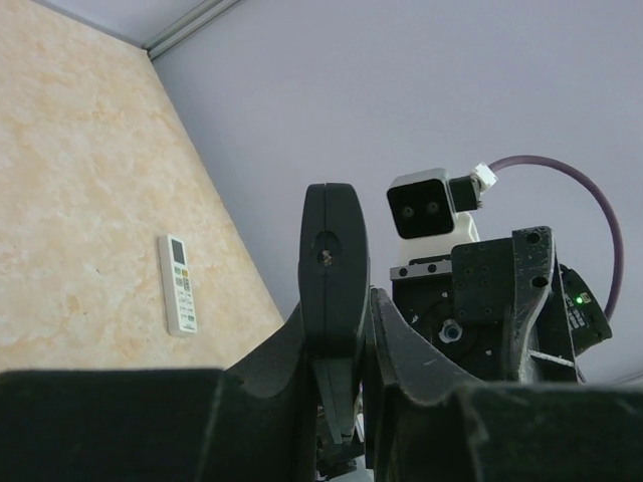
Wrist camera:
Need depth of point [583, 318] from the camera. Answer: 0.284 m.
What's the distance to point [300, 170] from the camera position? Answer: 0.892 m.
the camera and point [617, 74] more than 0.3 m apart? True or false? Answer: True.
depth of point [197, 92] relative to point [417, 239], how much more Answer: 0.617 m.
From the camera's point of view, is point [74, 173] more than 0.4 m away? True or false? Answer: True.
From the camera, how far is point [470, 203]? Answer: 0.292 m.
